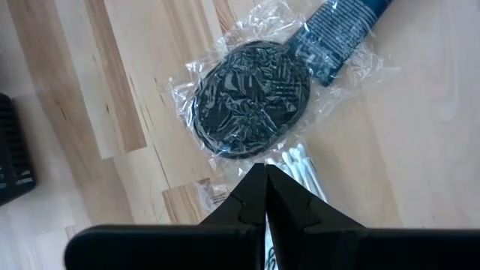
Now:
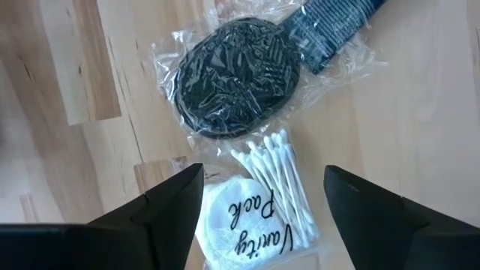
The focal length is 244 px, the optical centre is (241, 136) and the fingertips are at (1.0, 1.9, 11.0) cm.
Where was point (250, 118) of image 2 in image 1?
[266, 136]
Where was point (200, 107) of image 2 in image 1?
[218, 130]
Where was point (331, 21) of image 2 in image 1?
[334, 34]
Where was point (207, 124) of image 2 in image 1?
[226, 146]
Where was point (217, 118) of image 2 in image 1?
[235, 139]
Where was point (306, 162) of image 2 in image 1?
[327, 174]
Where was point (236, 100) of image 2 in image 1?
[251, 120]
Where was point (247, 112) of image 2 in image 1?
[263, 131]
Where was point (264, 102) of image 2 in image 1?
[278, 119]
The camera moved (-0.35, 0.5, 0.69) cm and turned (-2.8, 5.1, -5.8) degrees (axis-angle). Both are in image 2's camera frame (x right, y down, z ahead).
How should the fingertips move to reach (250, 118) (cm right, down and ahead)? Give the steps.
In image 1: (266, 136)
Lens distortion: small
Without the rotation = (266, 136) rotated by (2.8, -5.1, 5.8) degrees = (245, 126)
Parallax in y = 126 - 118 = 8 px, too small to triangulate
Depth ~ 17.7 cm
Right of the camera = (x - centre x) * depth / focal length = (250 - 241) * 17.7 / 244 = 0.7 cm
Down from the camera = (y - centre y) * depth / focal length = (118 - 136) * 17.7 / 244 = -1.3 cm
Offset = (right, down, depth) - fingertips = (0.7, -1.3, 17.7) - (1.0, 1.9, 11.0) = (-0.3, -3.2, 6.7) cm
Between the fingers? no
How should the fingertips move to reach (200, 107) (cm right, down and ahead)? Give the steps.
In image 1: (218, 130)
Lens distortion: small
Without the rotation = (218, 130) rotated by (2.8, -5.1, 5.8) degrees = (197, 114)
Parallax in y = 114 - 107 = 7 px, too small to triangulate
Depth ~ 17.8 cm
Right of the camera = (x - centre x) * depth / focal length = (200 - 241) * 17.8 / 244 = -3.0 cm
Down from the camera = (y - centre y) * depth / focal length = (107 - 136) * 17.8 / 244 = -2.1 cm
Offset = (right, down, depth) - fingertips = (-3.0, -2.1, 17.8) - (1.0, 1.9, 11.0) = (-4.0, -4.0, 6.8) cm
Between the fingers? no
